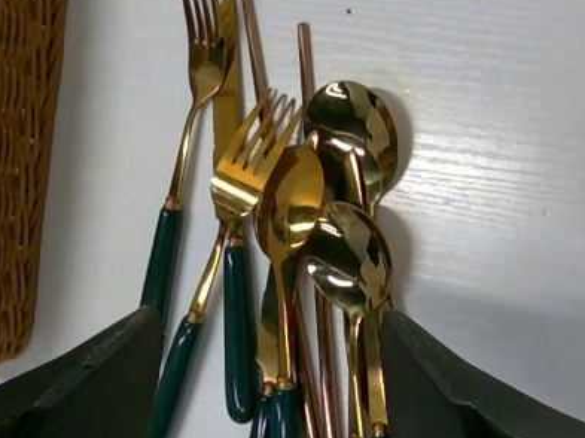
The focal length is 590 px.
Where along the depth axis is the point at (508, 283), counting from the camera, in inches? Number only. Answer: 8.4
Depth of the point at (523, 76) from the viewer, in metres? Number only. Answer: 0.208
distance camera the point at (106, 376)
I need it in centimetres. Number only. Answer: 10.5
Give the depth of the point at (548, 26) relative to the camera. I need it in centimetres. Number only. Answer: 20.4
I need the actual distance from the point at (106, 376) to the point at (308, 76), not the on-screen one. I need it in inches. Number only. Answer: 6.8
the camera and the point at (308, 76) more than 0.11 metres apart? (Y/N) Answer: Y
